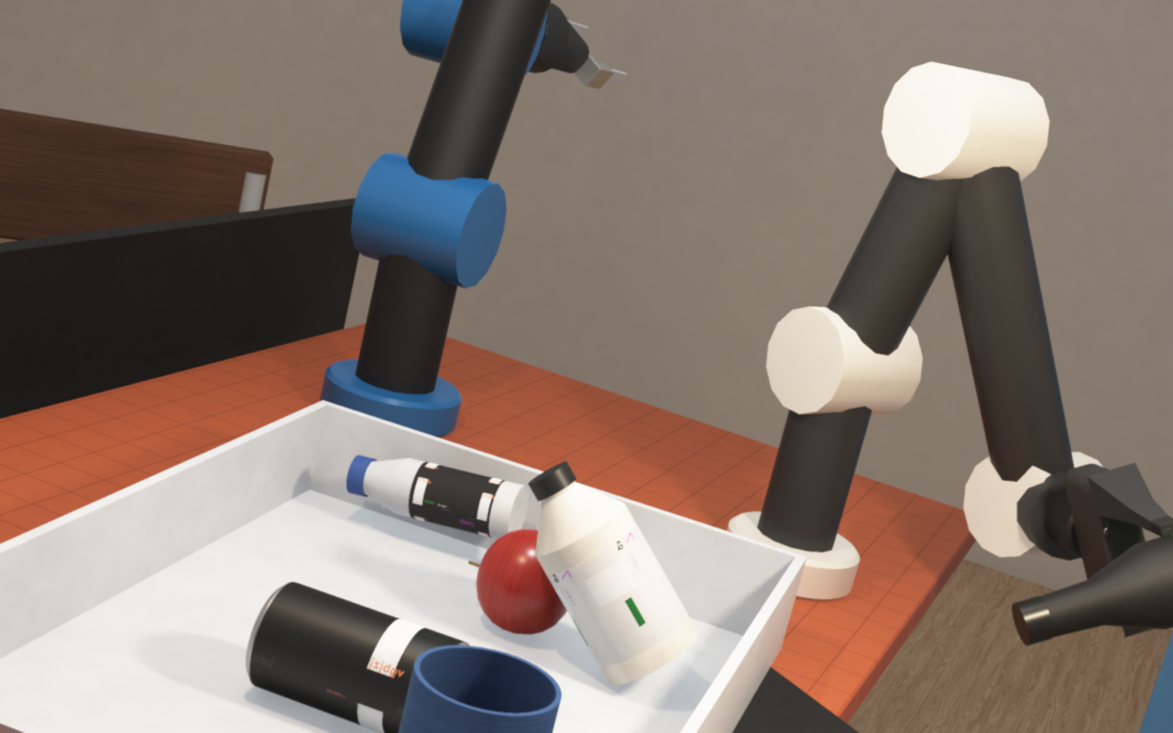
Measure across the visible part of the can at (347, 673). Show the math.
Real size ≈ 6.5 cm
Edges: (333, 715), (371, 608)
Size in the image = √((371 - 333)² + (715 - 608)²) = 114 px
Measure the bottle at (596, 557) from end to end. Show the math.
Real size ≈ 14.8 cm
Edges: (546, 470), (659, 667)
Size in the image = √((659 - 546)² + (667 - 470)²) = 227 px
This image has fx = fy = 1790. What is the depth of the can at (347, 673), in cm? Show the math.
Distance from the camera = focal length · real size / size in the image = 1790 · 6.5 / 114 = 102.1 cm
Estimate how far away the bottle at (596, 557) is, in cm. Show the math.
Distance from the camera = focal length · real size / size in the image = 1790 · 14.8 / 227 = 116.7 cm
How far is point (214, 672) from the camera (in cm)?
108.5
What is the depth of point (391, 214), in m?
1.59
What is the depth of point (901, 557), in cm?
162.7
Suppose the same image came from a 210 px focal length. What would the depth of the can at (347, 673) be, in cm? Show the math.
Distance from the camera = focal length · real size / size in the image = 210 · 6.5 / 114 = 12.0 cm
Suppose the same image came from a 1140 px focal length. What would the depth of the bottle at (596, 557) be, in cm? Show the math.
Distance from the camera = focal length · real size / size in the image = 1140 · 14.8 / 227 = 74.3 cm
